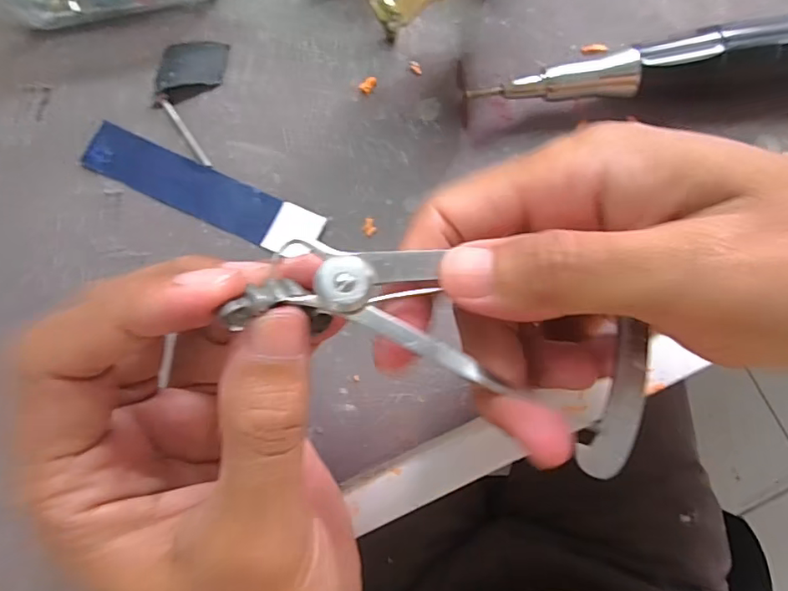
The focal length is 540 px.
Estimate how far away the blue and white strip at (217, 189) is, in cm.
21.6
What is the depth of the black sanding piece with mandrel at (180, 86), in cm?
22.4
